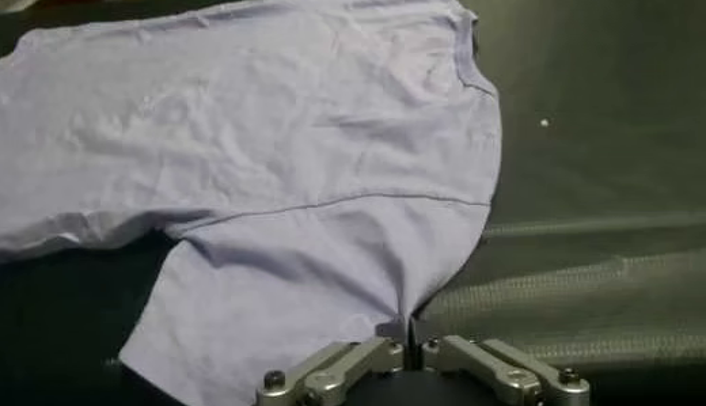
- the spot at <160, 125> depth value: 40 cm
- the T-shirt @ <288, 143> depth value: 35 cm
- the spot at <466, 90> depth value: 36 cm
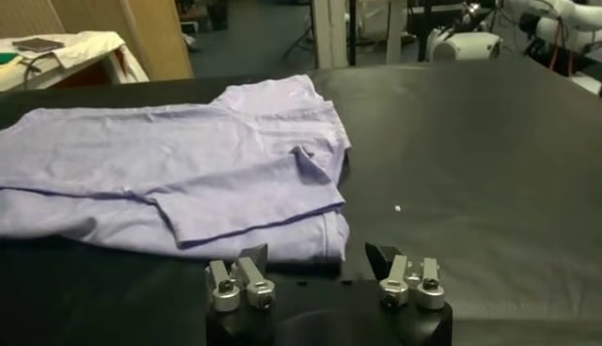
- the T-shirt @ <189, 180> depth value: 34 cm
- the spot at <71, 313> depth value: 24 cm
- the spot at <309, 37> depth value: 348 cm
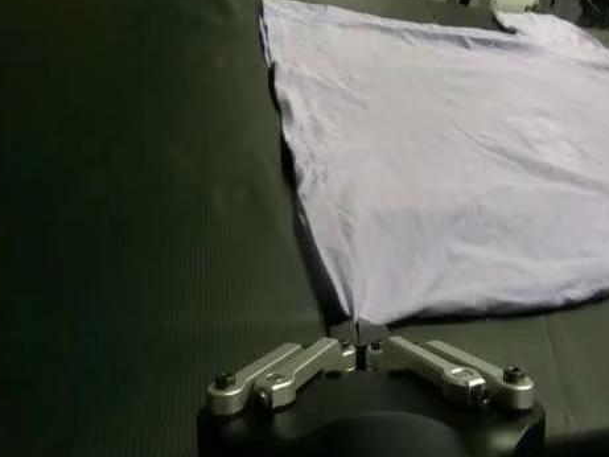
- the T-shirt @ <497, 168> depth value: 35 cm
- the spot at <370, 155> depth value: 33 cm
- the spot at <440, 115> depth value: 39 cm
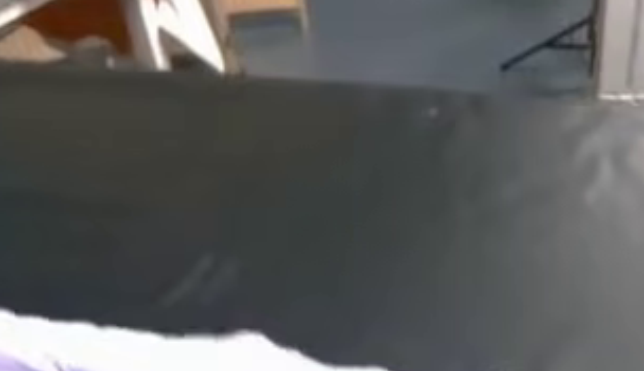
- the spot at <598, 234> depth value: 40 cm
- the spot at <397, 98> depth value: 57 cm
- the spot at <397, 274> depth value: 39 cm
